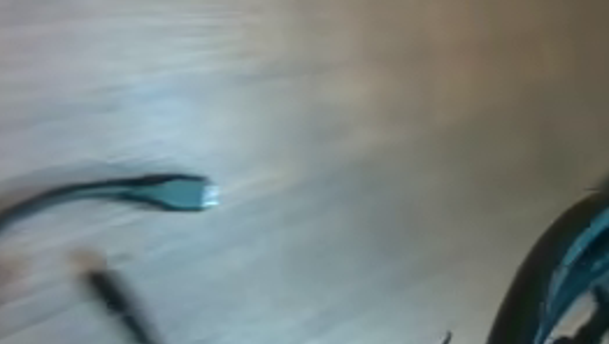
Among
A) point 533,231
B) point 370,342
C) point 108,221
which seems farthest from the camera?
point 533,231

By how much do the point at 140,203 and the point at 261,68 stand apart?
0.291ft

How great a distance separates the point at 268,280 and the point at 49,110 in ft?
0.42

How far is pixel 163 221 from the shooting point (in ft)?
1.08

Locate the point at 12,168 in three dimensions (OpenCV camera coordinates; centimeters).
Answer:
(-9.6, -0.1, 28.5)

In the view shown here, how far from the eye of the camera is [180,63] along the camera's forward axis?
1.102 feet

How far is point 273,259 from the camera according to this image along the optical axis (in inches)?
14.81

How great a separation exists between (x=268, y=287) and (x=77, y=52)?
138 mm

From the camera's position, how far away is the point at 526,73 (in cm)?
57.2

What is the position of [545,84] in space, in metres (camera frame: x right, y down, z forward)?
(0.197, -0.072, 0.598)

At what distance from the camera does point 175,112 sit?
0.33 m

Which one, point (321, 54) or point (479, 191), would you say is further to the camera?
point (479, 191)

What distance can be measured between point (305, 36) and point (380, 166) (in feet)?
0.29

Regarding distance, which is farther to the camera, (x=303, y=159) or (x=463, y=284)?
(x=463, y=284)

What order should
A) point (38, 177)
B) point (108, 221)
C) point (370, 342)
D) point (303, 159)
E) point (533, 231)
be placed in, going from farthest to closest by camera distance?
1. point (533, 231)
2. point (370, 342)
3. point (303, 159)
4. point (108, 221)
5. point (38, 177)

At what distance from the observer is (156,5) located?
327 millimetres

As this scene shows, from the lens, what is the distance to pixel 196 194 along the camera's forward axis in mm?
340

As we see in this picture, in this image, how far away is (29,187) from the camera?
0.952 ft

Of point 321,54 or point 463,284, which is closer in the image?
point 321,54

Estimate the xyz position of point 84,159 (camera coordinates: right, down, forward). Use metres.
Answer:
(-0.078, -0.004, 0.305)

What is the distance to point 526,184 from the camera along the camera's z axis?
576 mm

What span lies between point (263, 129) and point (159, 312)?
97mm

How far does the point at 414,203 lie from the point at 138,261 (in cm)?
19.3
